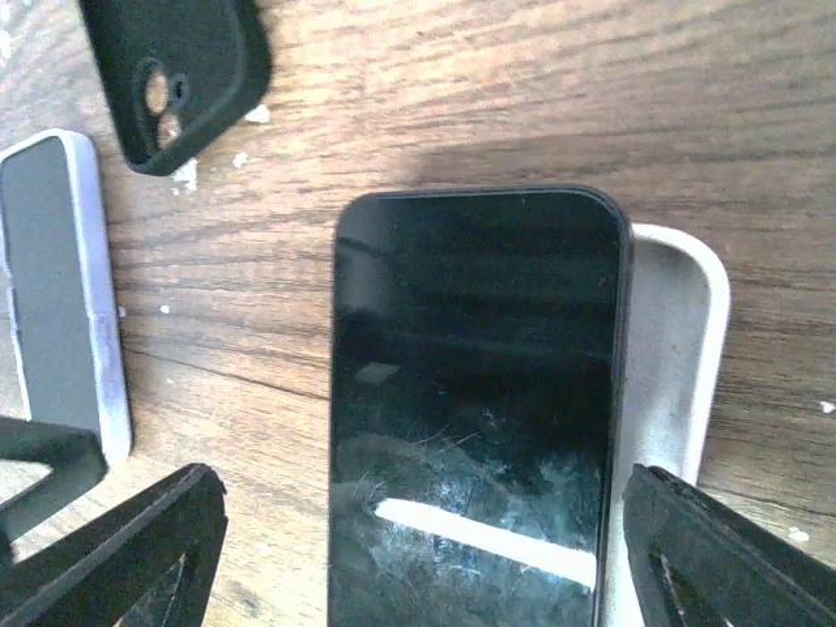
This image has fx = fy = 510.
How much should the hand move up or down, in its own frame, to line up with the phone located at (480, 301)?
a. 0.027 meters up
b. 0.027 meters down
a. 0.027 meters up

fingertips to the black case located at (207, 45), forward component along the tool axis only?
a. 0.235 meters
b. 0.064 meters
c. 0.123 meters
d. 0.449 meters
c. 0.123 meters

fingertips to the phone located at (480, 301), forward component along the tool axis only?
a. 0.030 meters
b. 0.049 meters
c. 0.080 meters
a. 0.030 meters

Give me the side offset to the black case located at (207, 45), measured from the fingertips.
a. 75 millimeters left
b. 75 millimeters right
a. 75 millimeters left

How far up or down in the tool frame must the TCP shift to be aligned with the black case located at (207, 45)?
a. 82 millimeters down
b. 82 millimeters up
b. 82 millimeters up

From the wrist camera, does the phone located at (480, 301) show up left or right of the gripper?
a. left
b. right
b. right

